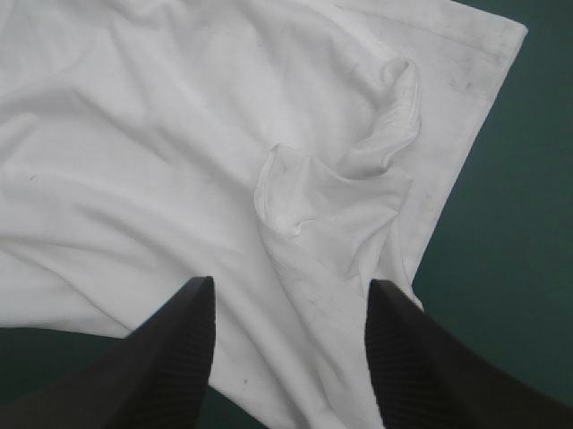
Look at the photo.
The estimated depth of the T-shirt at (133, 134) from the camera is 321 millimetres.
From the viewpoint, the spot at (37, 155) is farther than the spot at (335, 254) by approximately 61 millimetres.
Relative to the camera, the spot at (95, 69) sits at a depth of 327 millimetres.
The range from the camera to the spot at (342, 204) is 279 millimetres.
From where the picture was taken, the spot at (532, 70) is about 273 millimetres away.
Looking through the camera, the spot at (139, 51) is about 319 millimetres away.
